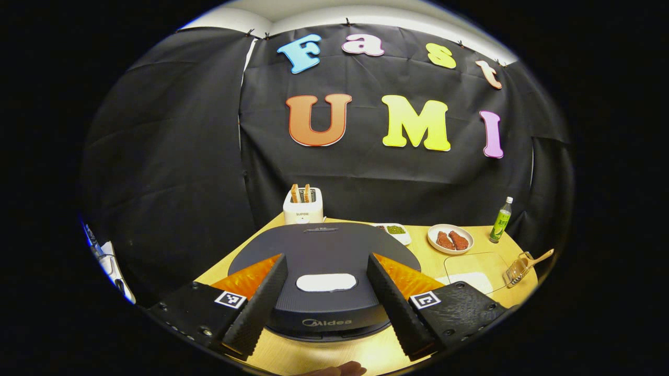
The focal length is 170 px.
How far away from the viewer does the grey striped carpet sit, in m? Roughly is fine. not visible
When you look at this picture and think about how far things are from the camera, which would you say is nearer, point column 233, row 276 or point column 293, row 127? point column 233, row 276
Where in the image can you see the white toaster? column 303, row 206
